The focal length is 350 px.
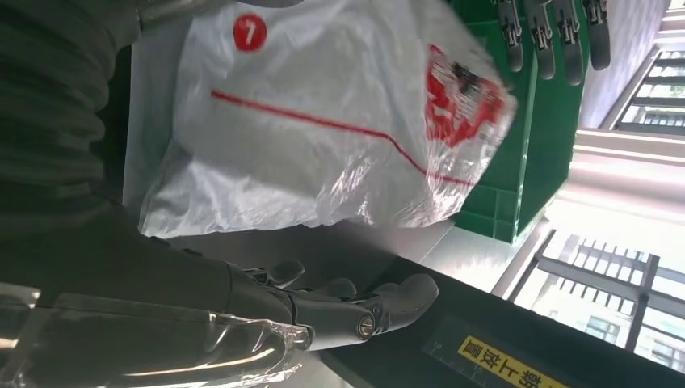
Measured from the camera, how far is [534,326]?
28.6 centimetres

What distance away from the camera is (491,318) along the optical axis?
0.30m

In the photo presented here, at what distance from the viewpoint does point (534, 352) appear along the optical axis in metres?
0.27

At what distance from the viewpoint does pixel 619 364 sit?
0.24 m

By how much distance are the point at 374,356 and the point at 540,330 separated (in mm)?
141

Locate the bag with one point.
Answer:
(323,121)

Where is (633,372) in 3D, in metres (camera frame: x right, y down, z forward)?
(0.200, 0.119, 0.236)

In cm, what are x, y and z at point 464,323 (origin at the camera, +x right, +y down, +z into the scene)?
(11.0, 11.2, 30.9)

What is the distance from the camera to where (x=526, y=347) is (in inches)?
10.78

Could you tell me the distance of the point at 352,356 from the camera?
31.8cm

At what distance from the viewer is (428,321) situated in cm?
32.4

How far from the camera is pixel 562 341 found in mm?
268
